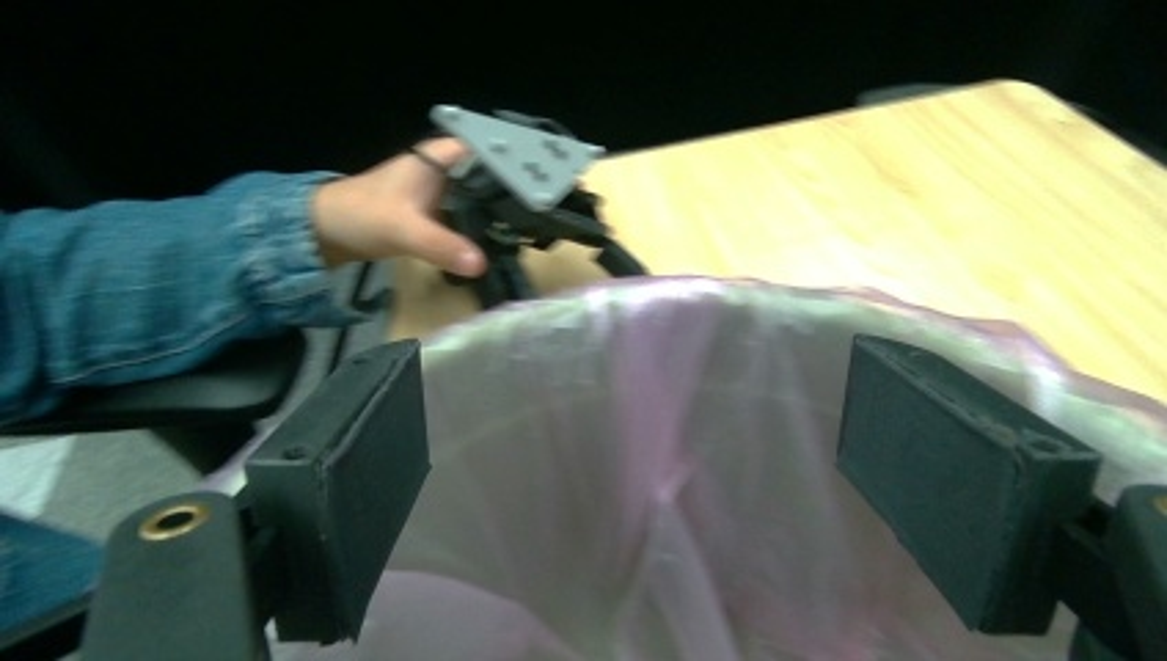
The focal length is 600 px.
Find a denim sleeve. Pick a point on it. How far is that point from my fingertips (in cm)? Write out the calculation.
Where the fingertips would meet: at (629, 376), depth ≈ 11.2 cm
Denim sleeve: at (144, 282), depth ≈ 35.5 cm
Ahead = object depth − fingertip depth = 35.5 − 11.2 = 24.3 cm
Right of the fingertips ≈ -27.0 cm
Down from the fingertips ≈ -3.8 cm
Distance = √(ahead² + right² + down²) = √(24.3² + (-27.0)² + (-3.8)²) = 36.5 cm
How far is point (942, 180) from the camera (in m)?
0.472
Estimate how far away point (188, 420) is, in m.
0.384
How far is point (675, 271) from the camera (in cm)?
43.9
